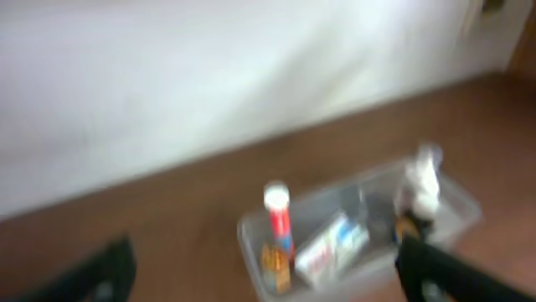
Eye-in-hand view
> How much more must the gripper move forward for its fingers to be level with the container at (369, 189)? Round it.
31cm
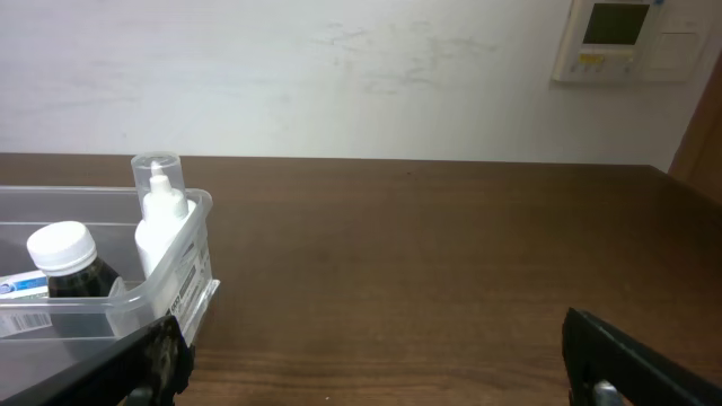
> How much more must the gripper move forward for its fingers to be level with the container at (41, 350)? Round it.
9cm
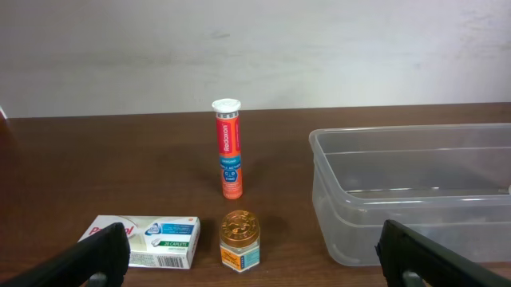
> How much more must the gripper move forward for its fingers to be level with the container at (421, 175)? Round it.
23cm
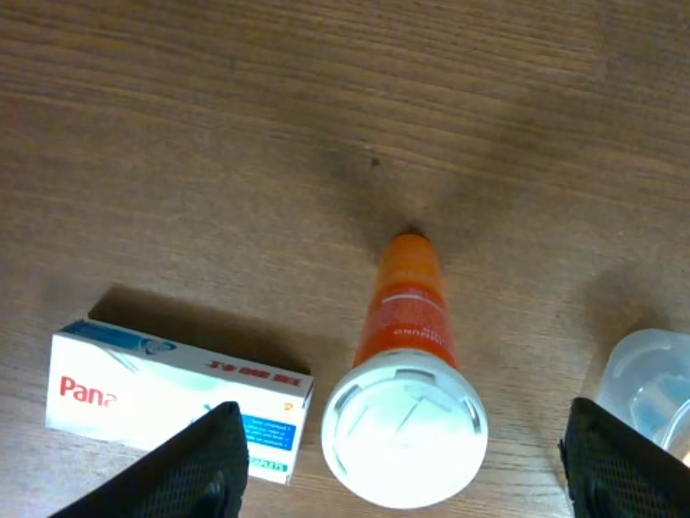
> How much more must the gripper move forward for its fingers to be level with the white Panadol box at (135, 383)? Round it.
10cm
